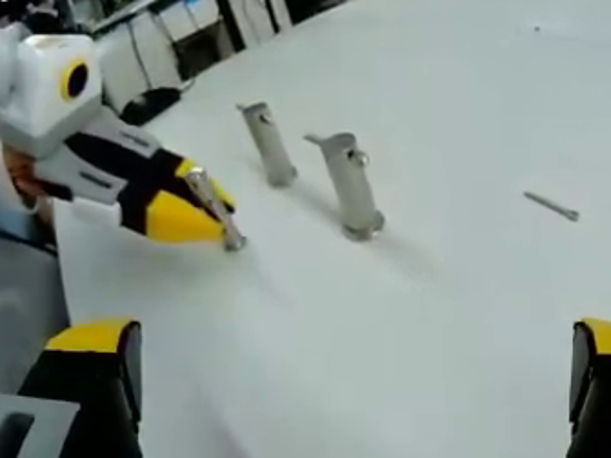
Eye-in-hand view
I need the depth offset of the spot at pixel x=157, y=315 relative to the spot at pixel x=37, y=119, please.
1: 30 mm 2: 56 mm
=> 2
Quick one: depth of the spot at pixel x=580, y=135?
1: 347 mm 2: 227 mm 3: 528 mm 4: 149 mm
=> 2
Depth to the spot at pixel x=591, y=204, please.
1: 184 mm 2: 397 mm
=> 1
